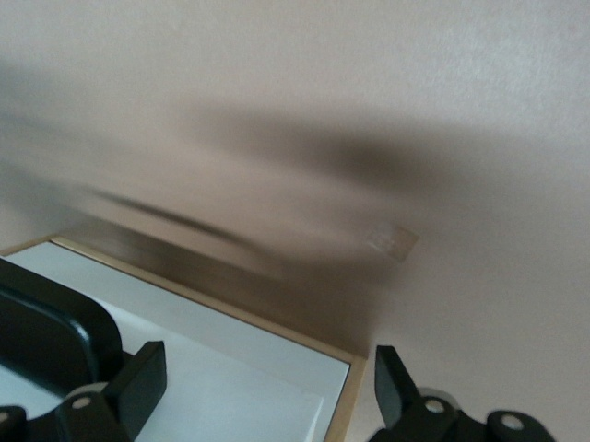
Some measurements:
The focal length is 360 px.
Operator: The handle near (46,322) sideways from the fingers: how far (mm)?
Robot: 115 mm left
